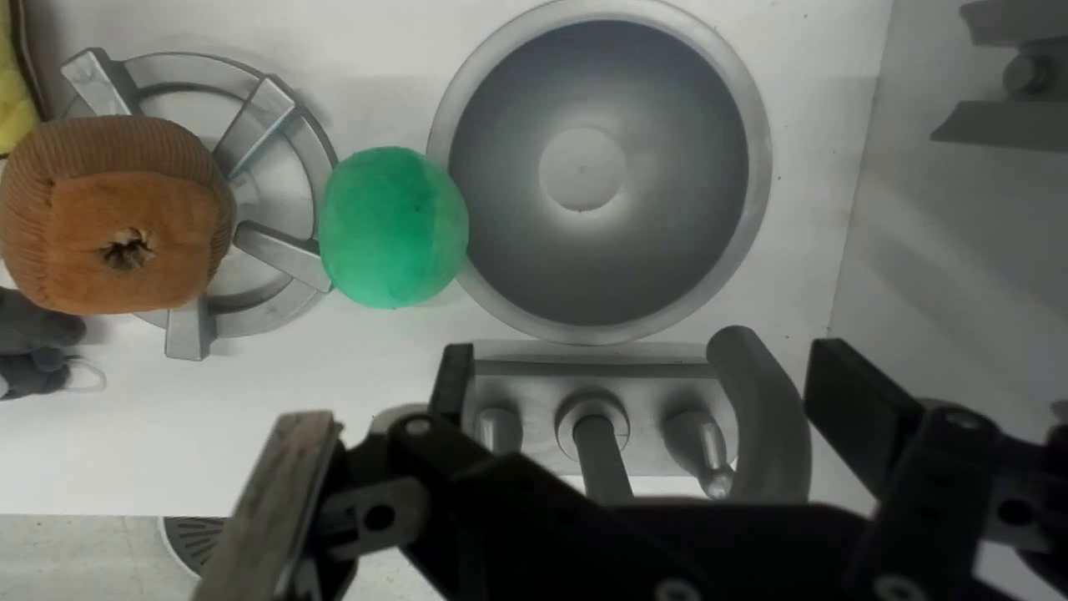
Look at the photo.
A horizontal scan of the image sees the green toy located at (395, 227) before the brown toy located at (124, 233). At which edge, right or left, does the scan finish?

left

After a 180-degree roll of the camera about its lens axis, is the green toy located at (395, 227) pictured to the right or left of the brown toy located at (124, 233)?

left

